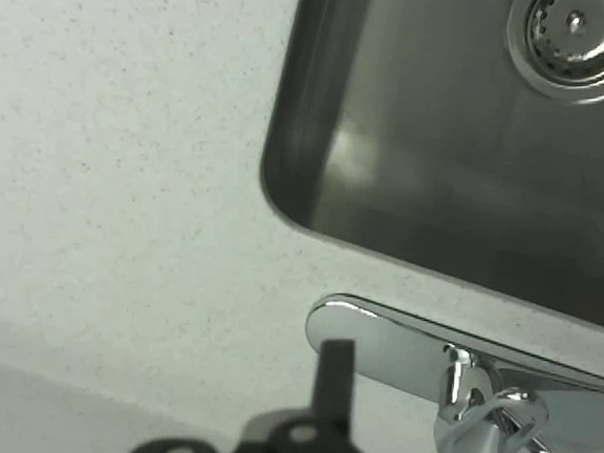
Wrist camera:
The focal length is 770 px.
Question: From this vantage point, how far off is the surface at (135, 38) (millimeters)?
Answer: Looks like 503 millimeters.

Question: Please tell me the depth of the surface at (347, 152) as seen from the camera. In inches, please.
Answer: I'd estimate 25.9 inches.

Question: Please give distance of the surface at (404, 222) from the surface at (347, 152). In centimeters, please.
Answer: roughly 7.9 centimeters

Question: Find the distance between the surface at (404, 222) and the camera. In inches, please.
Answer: Its depth is about 26.4 inches.

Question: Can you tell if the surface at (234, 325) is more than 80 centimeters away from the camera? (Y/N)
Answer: N.

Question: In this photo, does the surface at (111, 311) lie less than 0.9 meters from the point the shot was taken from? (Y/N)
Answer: Y.

